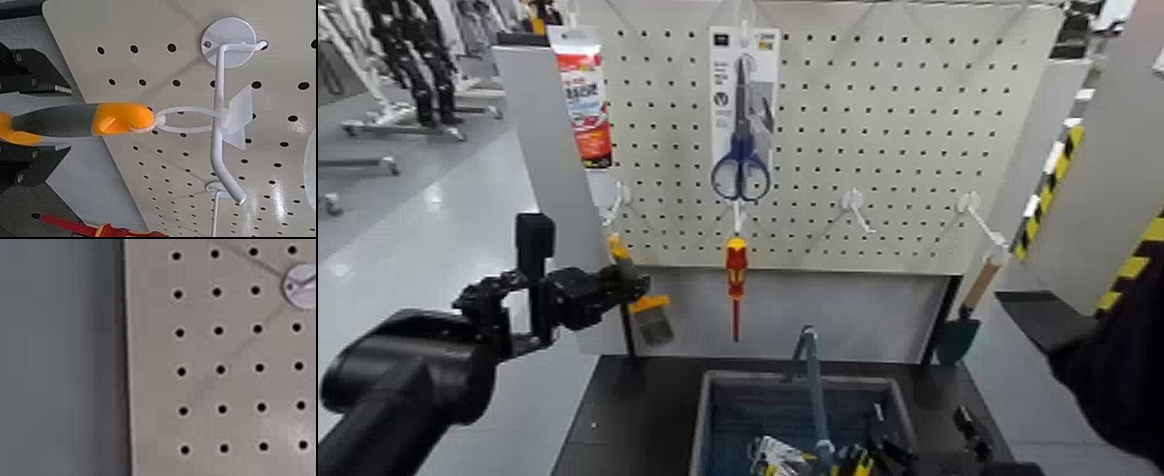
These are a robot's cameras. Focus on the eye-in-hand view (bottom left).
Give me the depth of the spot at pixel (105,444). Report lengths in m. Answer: It's about 0.407 m away.
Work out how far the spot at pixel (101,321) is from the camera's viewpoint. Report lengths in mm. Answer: I'd say 411 mm.
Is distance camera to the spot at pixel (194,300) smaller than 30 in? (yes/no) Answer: Yes.
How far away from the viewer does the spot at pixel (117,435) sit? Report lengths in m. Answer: Close to 0.406 m.
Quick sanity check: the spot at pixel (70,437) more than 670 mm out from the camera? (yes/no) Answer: No.
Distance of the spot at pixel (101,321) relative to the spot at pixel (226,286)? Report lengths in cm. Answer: Around 10.6 cm.
